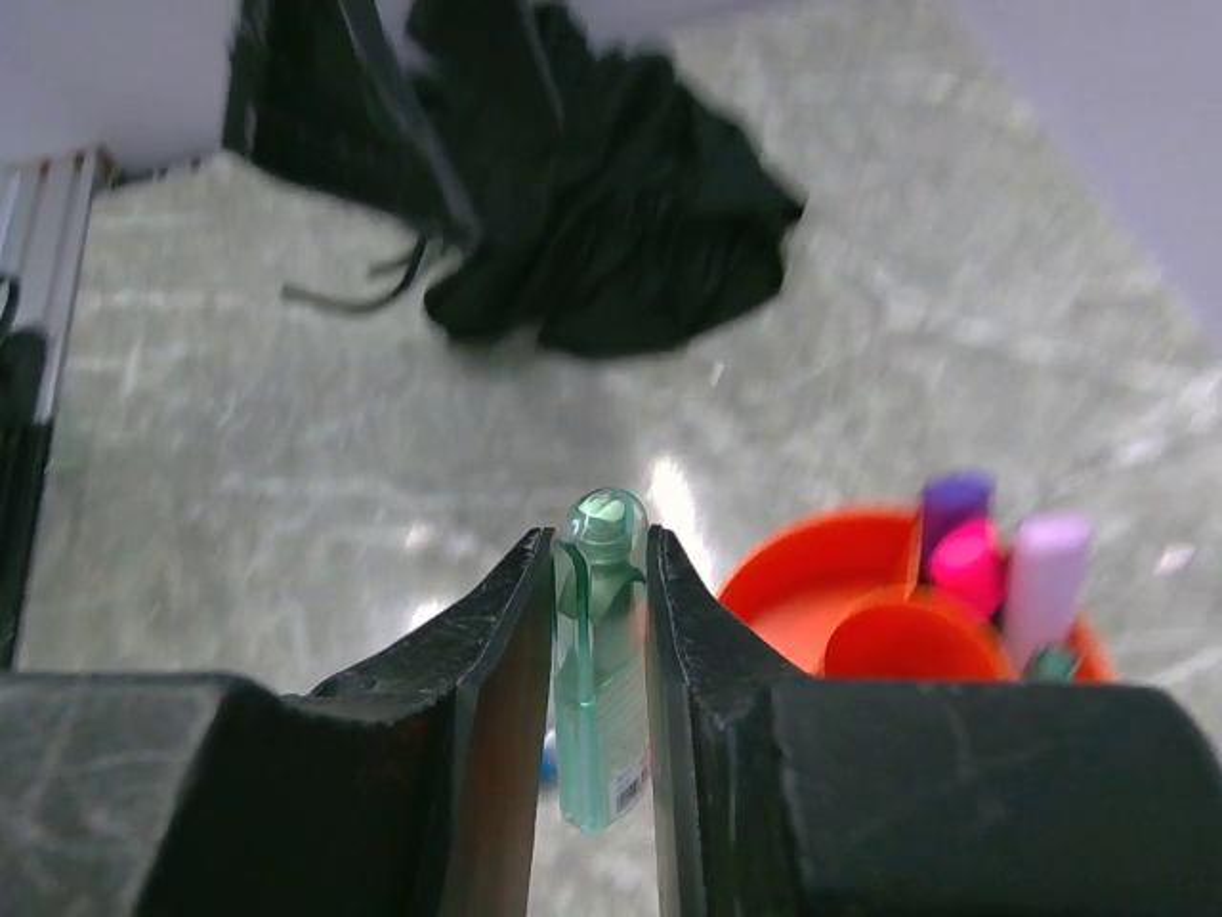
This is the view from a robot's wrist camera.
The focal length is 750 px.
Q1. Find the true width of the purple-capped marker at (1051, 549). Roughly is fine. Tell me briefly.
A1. roughly 1 inch

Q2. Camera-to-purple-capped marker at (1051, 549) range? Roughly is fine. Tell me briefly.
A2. About 10 inches.

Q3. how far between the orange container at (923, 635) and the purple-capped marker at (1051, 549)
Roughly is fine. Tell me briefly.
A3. roughly 2 inches

